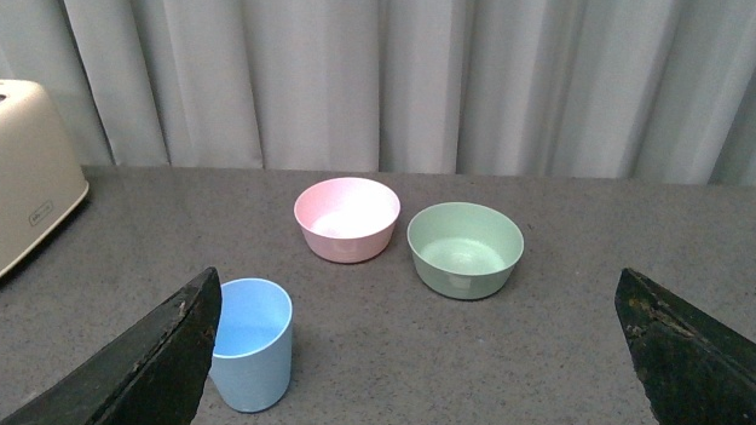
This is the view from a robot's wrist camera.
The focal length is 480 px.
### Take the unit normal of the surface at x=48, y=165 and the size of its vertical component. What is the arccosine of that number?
~89 degrees

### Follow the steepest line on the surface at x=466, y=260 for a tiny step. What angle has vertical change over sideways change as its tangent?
~7 degrees

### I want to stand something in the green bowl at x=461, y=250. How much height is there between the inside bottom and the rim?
~43 mm

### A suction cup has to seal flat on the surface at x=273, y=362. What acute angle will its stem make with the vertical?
~83 degrees

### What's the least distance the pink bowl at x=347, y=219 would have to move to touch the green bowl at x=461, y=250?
~17 mm

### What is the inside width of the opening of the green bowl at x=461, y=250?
~112 mm

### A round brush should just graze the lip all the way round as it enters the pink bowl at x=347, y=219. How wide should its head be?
~115 mm

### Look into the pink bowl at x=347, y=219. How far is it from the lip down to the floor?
~43 mm

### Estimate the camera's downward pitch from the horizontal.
~35 degrees

